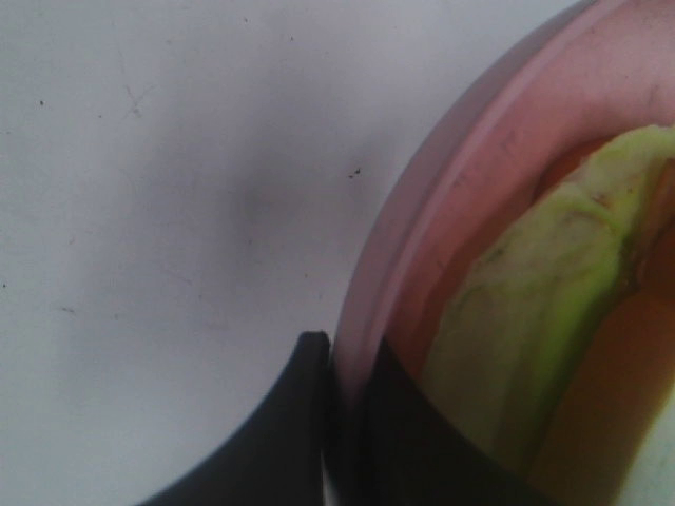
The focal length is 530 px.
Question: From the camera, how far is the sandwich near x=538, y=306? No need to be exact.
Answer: 4 in

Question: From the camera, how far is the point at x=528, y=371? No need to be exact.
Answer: 4 in

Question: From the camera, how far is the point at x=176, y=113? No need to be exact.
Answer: 9 in

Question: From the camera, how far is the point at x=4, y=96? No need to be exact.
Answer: 8 in

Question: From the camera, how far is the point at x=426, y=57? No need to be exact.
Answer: 11 in

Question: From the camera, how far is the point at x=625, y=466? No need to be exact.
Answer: 4 in

